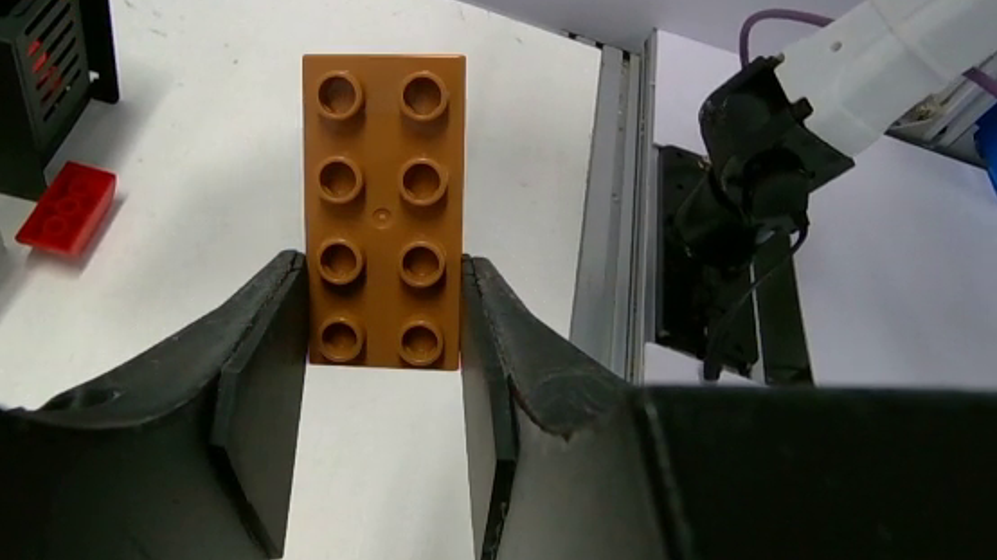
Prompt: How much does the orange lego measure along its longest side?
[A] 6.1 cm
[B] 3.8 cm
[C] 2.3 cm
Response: A

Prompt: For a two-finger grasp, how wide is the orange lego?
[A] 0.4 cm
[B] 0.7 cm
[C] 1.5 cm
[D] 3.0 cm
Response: D

